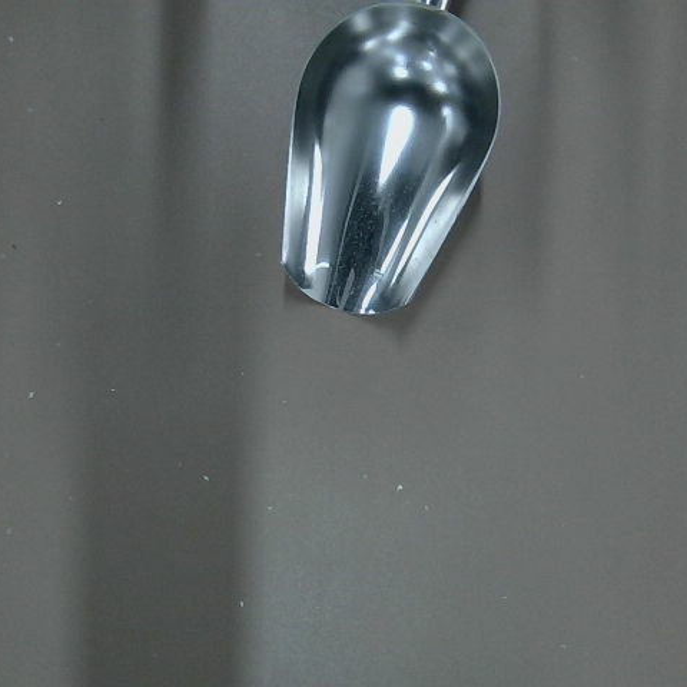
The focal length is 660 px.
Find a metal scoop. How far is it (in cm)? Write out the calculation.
Pixel: (397, 110)
Endpoints: (293, 139), (479, 170)
Apparent span = sqrt((479 - 293)^2 + (170 - 139)^2) = 189 px
Real span: about 9.3 cm
Distance = focal length * real span / apparent span = 660 * 9.3 / 189 = 32.5 cm
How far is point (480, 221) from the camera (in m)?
0.35
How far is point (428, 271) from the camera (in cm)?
35.1
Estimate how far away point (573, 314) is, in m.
0.35
